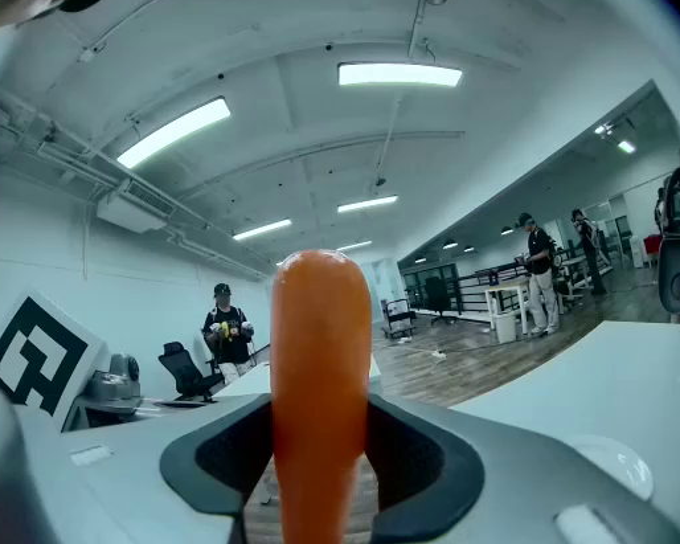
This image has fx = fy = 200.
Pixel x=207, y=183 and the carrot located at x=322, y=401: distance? 10.7 feet.
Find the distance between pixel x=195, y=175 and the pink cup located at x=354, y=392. No pink cup in view.
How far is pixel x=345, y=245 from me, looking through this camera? 16.9 feet.
